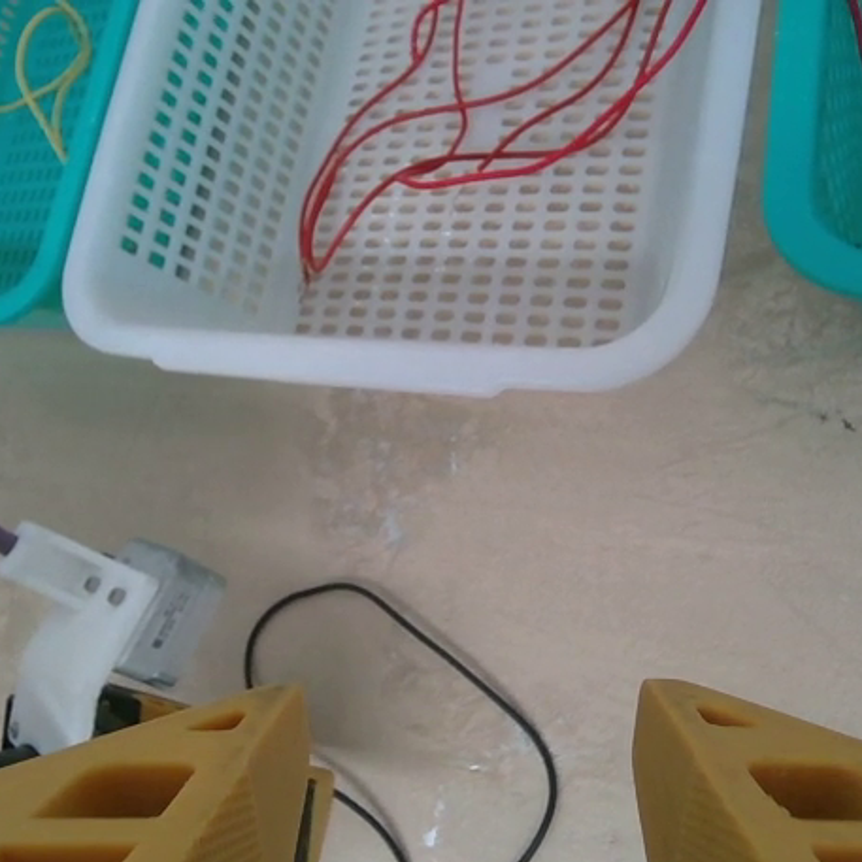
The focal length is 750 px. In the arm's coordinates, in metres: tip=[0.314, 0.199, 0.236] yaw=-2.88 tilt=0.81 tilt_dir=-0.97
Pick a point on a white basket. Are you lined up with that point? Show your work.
White basket: pixel (568, 278)
Going straight down, the gripper lands at: (661, 682)
Error right in the image ≈ -0.028 m
Error up in the image ≈ 0.177 m
Image right, in the arm's axes = (cos(yaw), sin(yaw)) = (cos(-2.88), sin(-2.88)) = (-0.966, -0.259)
Image up, in the arm's axes = (-sin(yaw), cos(yaw)) = (0.259, -0.966)
Move = error right × image right + error up × image up = -0.028 × (-0.966, -0.259) + 0.177 × (0.259, -0.966) = (0.073, -0.164) m
Goal = tip + move = (0.314, 0.199) + (0.073, -0.164) = (0.387, 0.035) m
Length of the move = √(0.073² + (-0.164)²) = 0.180 m
Lined up (within 0.02 m)? 0.180 ≥ 0.02, so no
